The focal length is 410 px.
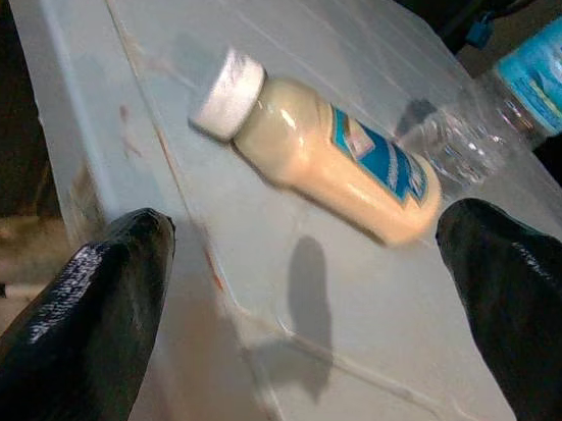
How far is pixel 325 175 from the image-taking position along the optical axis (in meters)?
0.187

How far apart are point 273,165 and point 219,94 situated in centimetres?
4.0

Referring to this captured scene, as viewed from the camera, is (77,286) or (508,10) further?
(508,10)

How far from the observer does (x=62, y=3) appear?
0.644ft

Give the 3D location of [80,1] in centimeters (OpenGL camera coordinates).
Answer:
(-10.2, 10.7, -20.5)

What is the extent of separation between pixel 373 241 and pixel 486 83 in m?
0.139

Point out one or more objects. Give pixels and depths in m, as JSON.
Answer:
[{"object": "mayonnaise bottle", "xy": [323, 157], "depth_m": 0.186}]

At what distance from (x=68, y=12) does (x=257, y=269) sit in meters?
0.153

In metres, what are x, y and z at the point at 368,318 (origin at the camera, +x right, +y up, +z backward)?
(0.043, -0.053, -0.205)

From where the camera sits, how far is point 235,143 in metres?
0.198

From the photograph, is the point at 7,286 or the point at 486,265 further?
the point at 7,286

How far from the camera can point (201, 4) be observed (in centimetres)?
27.9

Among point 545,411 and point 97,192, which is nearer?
point 545,411

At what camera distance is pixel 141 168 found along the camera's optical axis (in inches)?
6.56

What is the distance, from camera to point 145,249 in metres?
0.083

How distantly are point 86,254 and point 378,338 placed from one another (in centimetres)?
16.2

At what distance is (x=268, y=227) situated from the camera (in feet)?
0.646

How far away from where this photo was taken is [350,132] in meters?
0.197
